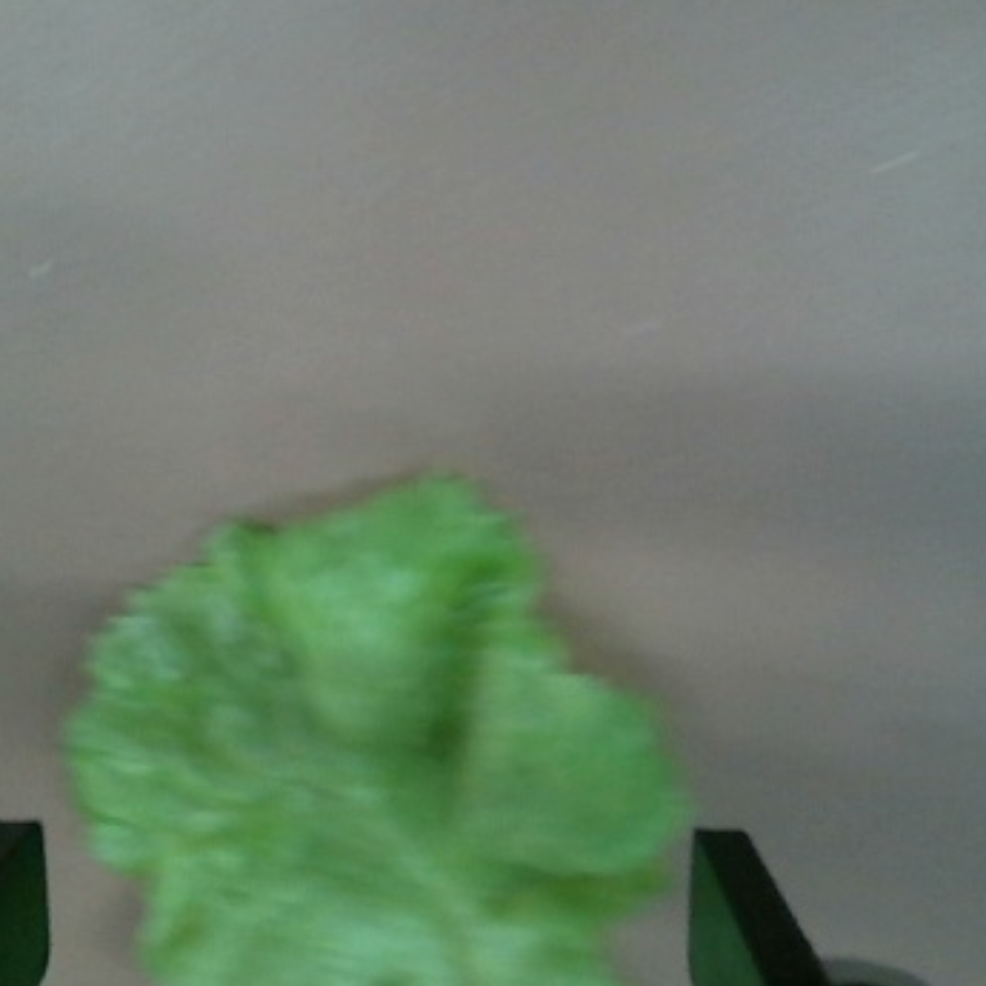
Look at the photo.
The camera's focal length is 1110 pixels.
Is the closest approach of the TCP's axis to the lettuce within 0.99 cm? nope
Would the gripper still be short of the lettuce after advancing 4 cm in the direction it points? yep
